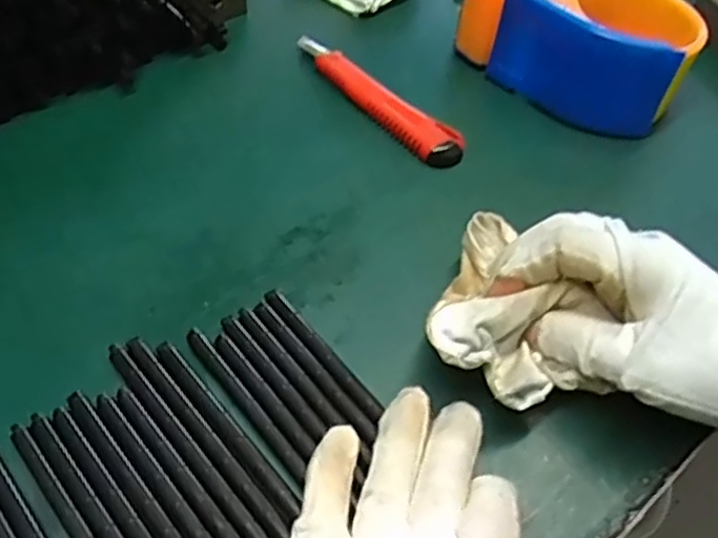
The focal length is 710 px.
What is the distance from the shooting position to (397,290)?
340 millimetres

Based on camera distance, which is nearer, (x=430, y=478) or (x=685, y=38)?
(x=430, y=478)

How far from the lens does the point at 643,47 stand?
37.7 cm

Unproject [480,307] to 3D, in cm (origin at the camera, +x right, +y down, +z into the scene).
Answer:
(4.9, 1.5, 28.6)

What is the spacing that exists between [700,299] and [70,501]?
0.248 meters

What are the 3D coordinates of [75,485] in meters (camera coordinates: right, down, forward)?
(-0.109, 0.083, 0.273)

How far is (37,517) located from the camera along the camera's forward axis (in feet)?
0.872

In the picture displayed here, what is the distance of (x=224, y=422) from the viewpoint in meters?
0.290

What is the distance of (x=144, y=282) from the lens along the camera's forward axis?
33.8 centimetres

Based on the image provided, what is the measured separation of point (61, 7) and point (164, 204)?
12.4cm

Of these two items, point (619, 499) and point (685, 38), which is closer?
point (619, 499)

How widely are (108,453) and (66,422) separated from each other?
24mm

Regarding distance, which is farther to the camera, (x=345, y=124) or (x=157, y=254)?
(x=345, y=124)

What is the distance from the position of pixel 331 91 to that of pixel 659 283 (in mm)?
237

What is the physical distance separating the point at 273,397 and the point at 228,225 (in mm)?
107

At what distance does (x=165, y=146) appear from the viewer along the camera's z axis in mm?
405

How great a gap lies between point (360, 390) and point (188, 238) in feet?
0.407

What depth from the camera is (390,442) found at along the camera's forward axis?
0.272 metres

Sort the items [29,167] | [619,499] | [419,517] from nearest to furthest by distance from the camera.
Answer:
1. [419,517]
2. [619,499]
3. [29,167]

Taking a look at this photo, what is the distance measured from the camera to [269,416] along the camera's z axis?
29.2cm

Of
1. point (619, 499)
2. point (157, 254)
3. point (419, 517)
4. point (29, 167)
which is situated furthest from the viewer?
point (29, 167)

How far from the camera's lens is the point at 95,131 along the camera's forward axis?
0.410 m

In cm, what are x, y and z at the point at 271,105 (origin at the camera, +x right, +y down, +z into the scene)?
(-5.3, -9.8, 42.7)
